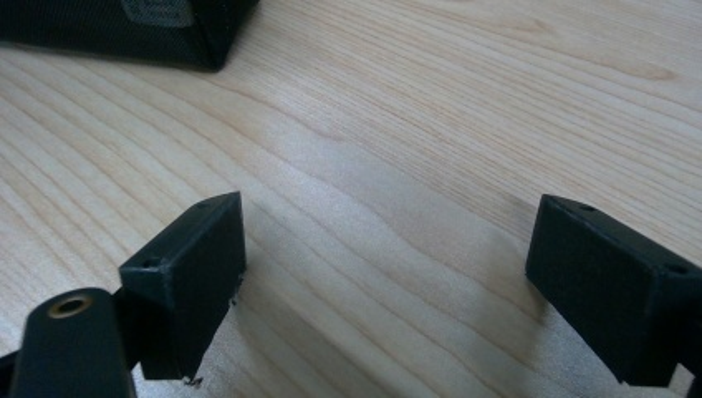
From the lens, the spot at pixel (629, 165) is about 11.6 cm away.
From where the picture was taken, the spot at pixel (163, 209) is about 11.0 cm away.
Relative to the camera, the spot at pixel (646, 232) sits at a depth of 10.5 cm.
The distance of the spot at pixel (441, 315) from the spot at pixel (234, 77) is about 11.0 cm.
The spot at pixel (384, 155) and the spot at pixel (163, 209) are 7.2 cm apart.
Along the camera's viewing axis, the spot at pixel (384, 155) is 11.9 cm out.
The spot at pixel (211, 146) is at a depth of 12.1 cm.
